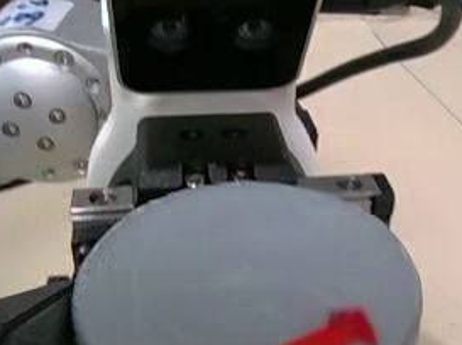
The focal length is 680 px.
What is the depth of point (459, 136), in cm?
55.3
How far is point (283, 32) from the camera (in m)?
0.147
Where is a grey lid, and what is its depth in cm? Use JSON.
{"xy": [217, 274], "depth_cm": 9.3}
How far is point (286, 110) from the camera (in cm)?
17.1
